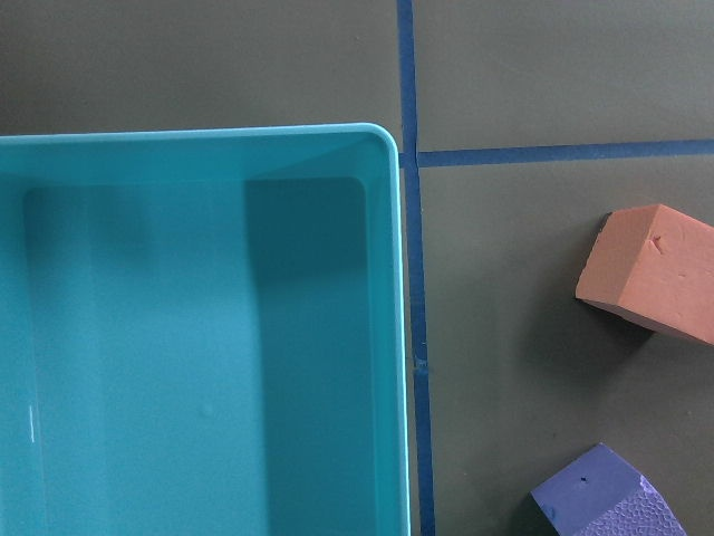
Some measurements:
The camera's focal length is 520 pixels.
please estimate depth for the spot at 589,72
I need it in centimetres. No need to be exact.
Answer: 34 centimetres
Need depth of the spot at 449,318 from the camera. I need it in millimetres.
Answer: 347 millimetres
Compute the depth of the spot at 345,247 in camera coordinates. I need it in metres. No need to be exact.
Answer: 0.34 metres
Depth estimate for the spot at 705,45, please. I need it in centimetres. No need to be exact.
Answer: 34 centimetres
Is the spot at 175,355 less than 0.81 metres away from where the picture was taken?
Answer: yes
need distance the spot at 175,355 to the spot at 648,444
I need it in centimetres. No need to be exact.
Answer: 33 centimetres
